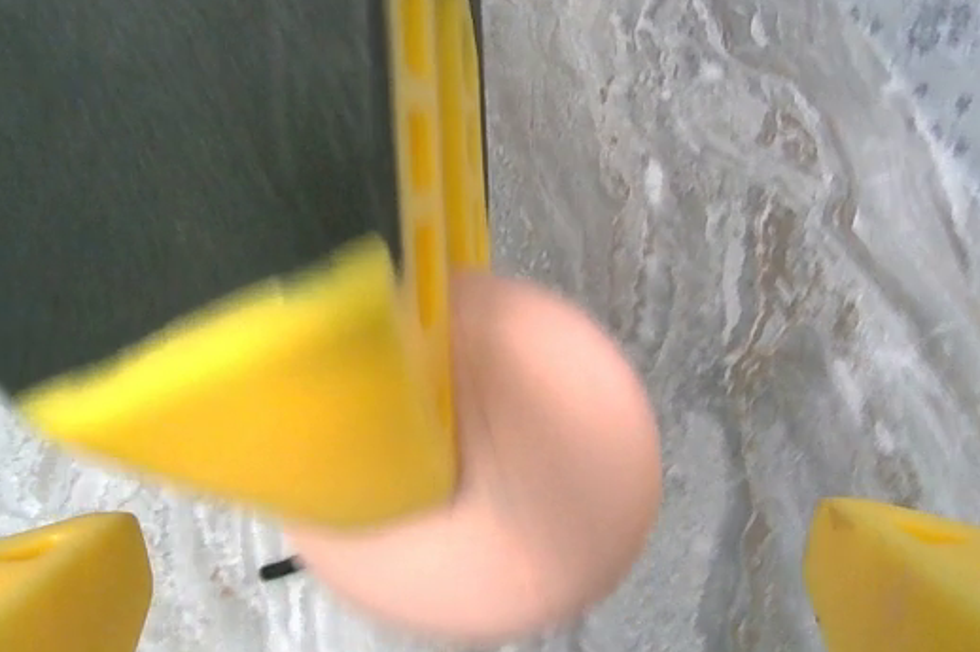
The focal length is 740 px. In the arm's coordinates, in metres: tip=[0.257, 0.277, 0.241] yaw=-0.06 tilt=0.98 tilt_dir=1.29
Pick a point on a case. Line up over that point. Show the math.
Case: pixel (523, 469)
Where the gripper would land: (476, 541)
Error right in the image ≈ 0.001 m
Error up in the image ≈ 0.005 m
Image right, in the arm's axes = (cos(yaw), sin(yaw)) = (cos(-0.06), sin(-0.06)) = (0.998, -0.060)
Image up, in the arm's axes = (-sin(yaw), cos(yaw)) = (0.060, 0.998)
Move = error right · image right + error up · image up = 0.001 · (0.998, -0.060) + 0.005 · (0.060, 0.998) = (0.001, 0.005) m
Goal = tip + move = (0.257, 0.277) + (0.001, 0.005) = (0.258, 0.282) m
Distance to move = √(0.001² + 0.005²) = 0.005 m
Lined up already (within 0.02 m)? 0.005 < 0.02, so yes
